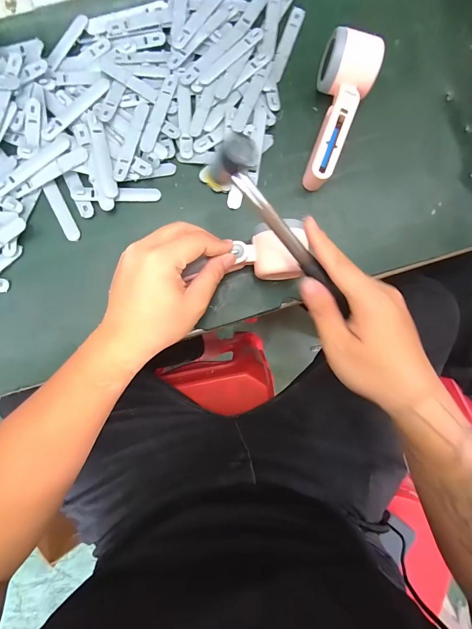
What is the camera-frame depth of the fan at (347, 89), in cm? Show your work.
Opposite edges: (360, 30), (307, 191)
Physical span across the view ≈ 18.8 cm
Span in the image = √((360 − 307)² + (191 − 30)²) = 169 px
Focal length ≈ 310 px
Depth = focal length × physical span ÷ span in the image = 310 × 18.8 ÷ 169 = 34.5 cm
